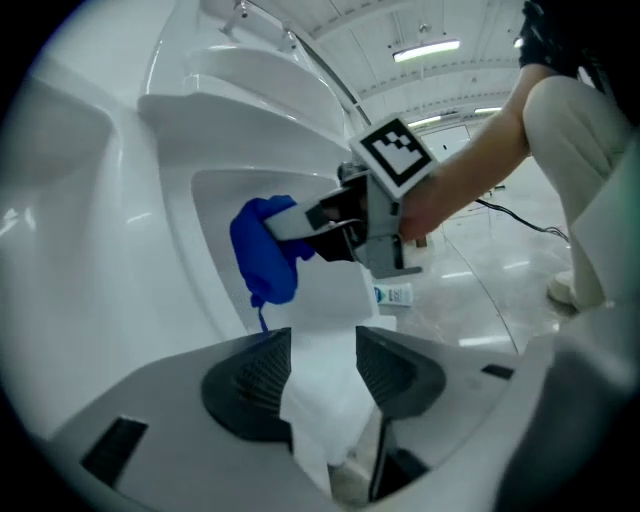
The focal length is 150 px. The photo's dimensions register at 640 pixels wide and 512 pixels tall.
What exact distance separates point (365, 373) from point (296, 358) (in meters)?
0.228

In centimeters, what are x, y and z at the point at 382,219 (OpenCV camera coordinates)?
(5.1, -3.0, 12.0)

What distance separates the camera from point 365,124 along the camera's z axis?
2762 millimetres

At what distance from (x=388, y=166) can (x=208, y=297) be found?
0.164 meters

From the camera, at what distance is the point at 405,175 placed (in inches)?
4.18

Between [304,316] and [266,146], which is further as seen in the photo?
[304,316]

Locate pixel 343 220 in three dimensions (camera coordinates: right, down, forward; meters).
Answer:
(0.021, -0.035, 0.146)

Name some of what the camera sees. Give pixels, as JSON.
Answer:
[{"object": "bunched blue cloth", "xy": [265, 251]}]

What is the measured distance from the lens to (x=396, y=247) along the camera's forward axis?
0.490ft

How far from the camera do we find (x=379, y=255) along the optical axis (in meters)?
0.145

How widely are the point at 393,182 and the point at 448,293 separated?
45.5 centimetres

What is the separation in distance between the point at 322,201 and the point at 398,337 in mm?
117

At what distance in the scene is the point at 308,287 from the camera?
1.140 ft

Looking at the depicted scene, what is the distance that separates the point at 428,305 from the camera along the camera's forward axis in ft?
1.209

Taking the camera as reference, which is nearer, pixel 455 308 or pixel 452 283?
pixel 455 308

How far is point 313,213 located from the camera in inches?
5.12

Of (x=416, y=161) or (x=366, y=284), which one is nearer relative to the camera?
(x=416, y=161)

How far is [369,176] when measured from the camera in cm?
11.0
